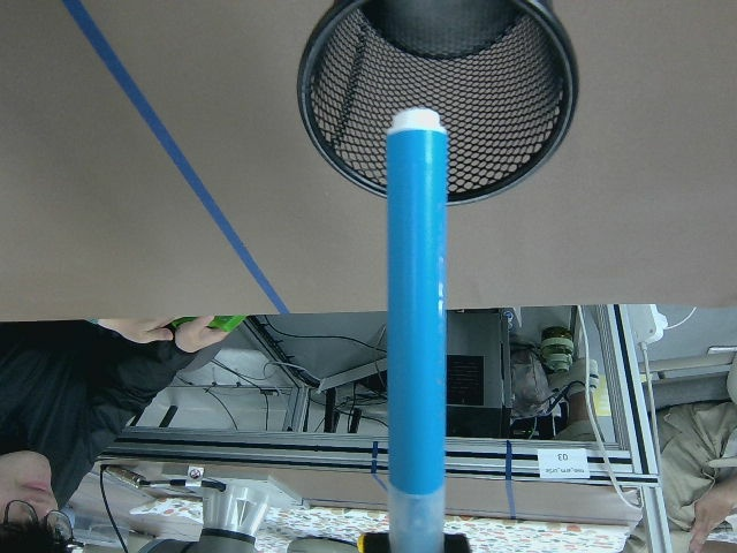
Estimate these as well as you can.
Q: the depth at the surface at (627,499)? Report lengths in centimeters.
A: 91.9 cm.
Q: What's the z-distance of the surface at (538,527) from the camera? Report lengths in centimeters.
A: 114.7 cm.
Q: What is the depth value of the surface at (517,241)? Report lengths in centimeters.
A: 37.0 cm.
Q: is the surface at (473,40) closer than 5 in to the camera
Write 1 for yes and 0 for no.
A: 0
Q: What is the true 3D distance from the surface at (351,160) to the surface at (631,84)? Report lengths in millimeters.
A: 157 mm.
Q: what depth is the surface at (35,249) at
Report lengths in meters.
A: 0.454 m.
